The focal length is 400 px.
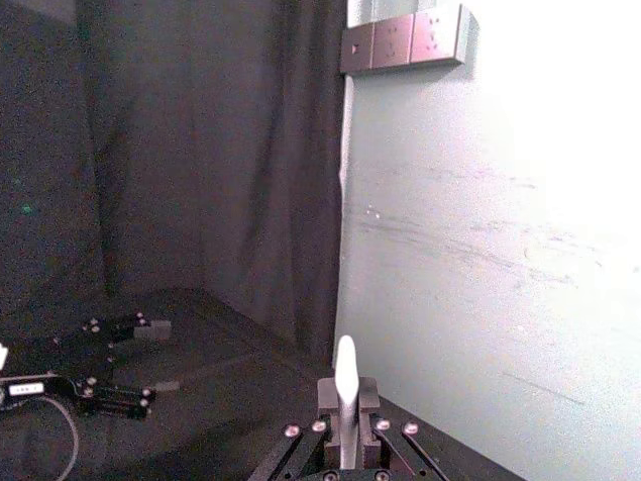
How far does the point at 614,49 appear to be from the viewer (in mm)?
547

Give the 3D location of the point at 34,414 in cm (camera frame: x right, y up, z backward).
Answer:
(-31.8, -19.4, -43.8)

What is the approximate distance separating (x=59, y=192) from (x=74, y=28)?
0.882ft

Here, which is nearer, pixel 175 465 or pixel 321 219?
pixel 175 465

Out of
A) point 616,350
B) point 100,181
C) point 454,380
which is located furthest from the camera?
point 454,380

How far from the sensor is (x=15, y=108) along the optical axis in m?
0.622

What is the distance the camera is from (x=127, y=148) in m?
0.730

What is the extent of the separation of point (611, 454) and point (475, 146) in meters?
0.528

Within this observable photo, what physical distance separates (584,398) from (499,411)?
147mm

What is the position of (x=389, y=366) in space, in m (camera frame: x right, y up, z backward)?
(0.152, -0.279, -0.879)

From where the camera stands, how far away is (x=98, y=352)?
0.349 metres

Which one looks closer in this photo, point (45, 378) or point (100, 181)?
point (45, 378)

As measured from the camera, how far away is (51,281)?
0.716m

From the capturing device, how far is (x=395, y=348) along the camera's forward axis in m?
0.864

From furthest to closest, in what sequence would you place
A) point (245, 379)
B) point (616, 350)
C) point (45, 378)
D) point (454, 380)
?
1. point (454, 380)
2. point (616, 350)
3. point (245, 379)
4. point (45, 378)

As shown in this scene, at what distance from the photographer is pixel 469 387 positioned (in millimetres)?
749

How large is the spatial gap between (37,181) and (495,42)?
2.619ft

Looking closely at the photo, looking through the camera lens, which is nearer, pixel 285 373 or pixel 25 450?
pixel 25 450

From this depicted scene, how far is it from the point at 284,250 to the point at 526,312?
50.9 centimetres

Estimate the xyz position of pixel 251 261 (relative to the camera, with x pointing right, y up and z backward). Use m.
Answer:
(-0.155, -0.047, -0.903)

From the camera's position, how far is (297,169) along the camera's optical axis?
2.887ft

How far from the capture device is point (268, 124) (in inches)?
33.13

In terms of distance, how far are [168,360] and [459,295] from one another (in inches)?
20.37
